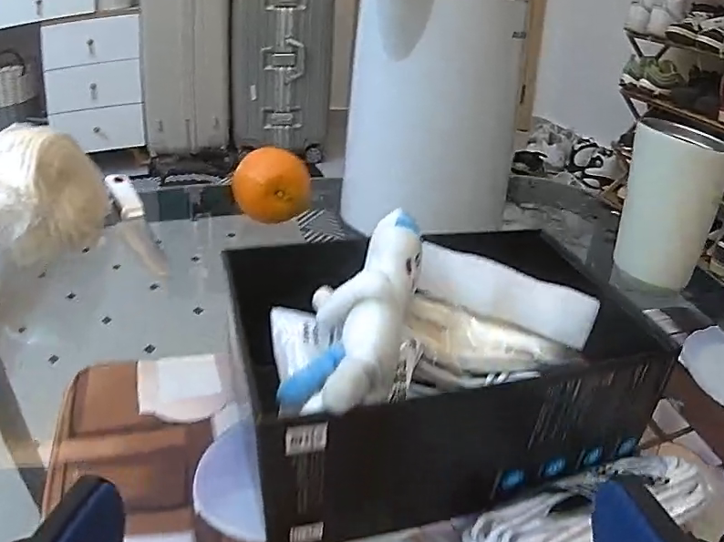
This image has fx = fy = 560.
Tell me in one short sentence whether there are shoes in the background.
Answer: Yes, there are shoes in the background.
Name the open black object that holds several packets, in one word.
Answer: Box
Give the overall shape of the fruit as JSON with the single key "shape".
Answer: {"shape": "round"}
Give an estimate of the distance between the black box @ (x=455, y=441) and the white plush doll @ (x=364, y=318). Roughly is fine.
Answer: approx. 2 inches
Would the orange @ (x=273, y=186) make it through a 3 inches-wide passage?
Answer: yes
